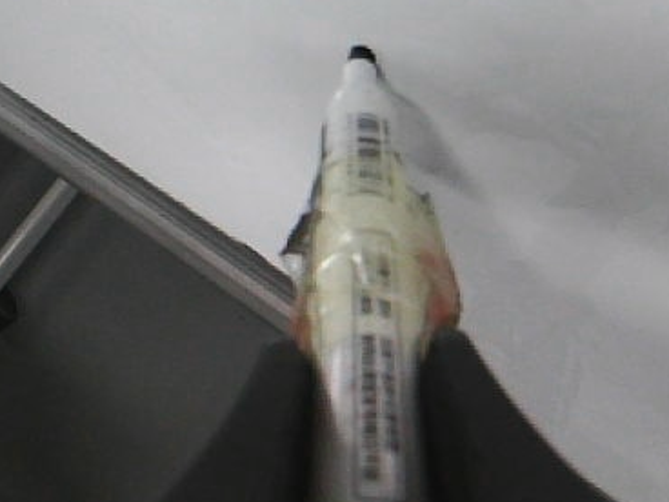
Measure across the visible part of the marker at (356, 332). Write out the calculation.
Real span ≈ 1.9 cm
Endpoints: (295, 336), (437, 328)
Apparent span = √((437 − 295)² + (336 − 328)²) = 142 px
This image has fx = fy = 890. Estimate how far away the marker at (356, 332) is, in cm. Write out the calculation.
Distance from the camera = focal length × real span ÷ apparent span = 890 × 1.9 ÷ 142 = 11.9 cm
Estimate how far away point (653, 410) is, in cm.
18.4
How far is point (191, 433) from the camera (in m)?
1.086
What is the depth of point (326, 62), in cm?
18.8
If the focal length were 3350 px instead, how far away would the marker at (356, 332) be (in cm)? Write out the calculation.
Distance from the camera = focal length × real span ÷ apparent span = 3350 × 1.9 ÷ 142 = 44.8 cm
